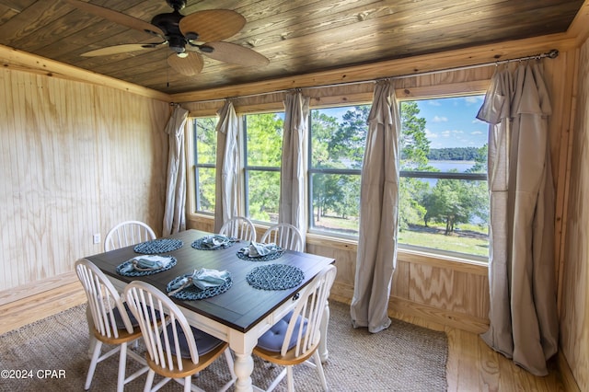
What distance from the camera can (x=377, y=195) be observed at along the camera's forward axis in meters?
2.58

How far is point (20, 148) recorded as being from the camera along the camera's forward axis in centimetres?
283

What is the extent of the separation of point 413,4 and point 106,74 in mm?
3284

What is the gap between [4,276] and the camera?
2.78m

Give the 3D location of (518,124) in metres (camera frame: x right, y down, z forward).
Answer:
(1.61, -0.51, 2.09)

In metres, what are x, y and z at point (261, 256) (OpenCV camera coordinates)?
(-0.24, 0.44, 2.10)

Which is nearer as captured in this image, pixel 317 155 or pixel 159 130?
pixel 317 155

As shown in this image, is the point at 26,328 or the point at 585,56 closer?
the point at 585,56

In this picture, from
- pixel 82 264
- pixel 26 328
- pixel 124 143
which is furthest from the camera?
pixel 124 143

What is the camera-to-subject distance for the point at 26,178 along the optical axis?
9.45ft

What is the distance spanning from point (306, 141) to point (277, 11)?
1.45m

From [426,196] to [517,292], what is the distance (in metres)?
0.97

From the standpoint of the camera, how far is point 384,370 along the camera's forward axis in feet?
6.64

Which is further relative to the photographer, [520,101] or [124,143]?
[124,143]

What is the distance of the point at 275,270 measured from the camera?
1872 millimetres

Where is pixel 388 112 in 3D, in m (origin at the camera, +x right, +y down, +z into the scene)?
(0.80, -0.71, 2.48)

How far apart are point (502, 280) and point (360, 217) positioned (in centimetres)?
115

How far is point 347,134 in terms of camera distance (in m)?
2.99

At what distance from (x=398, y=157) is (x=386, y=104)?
0.47 meters

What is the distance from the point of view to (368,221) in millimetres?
2611

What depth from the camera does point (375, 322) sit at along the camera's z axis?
2.48 m

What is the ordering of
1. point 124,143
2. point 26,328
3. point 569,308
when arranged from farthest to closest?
1. point 124,143
2. point 26,328
3. point 569,308

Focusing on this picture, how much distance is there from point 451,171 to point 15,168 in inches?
159
